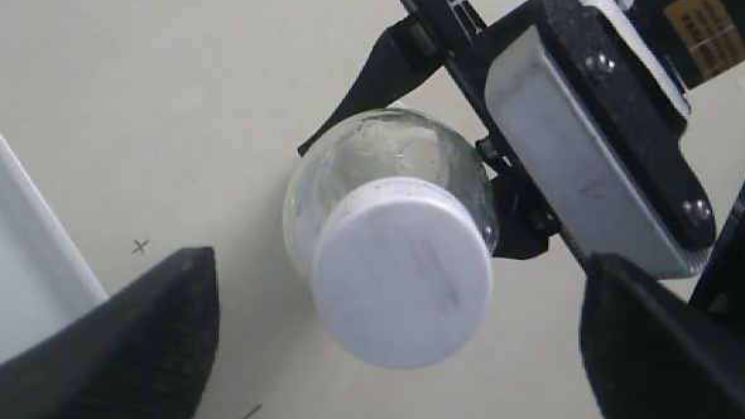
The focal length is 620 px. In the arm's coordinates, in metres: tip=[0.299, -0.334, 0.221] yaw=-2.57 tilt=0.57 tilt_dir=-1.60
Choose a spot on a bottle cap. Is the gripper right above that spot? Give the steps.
Bottle cap: pixel (402, 287)
Going straight down, the gripper lands at: (408, 296)
Error right in the image ≈ 0.000 m
Error up in the image ≈ 0.001 m
Image right, in the arm's axes = (cos(yaw), sin(yaw)) = (cos(-2.57), sin(-2.57)) = (-0.841, -0.541)
Image up, in the arm's axes = (-sin(yaw), cos(yaw)) = (0.541, -0.841)
Move = error right * image right + error up * image up = 0.000 * (-0.841, -0.541) + 0.001 * (0.541, -0.841) = (0.001, -0.001) m
New position = tip + move = (0.299, -0.334) + (0.001, -0.001) = (0.300, -0.335) m
Length of the move = sqrt(0.001^2 + (-0.001)^2) = 0.001 m
Lined up (within 0.02 m)? 0.001 < 0.02, so yes
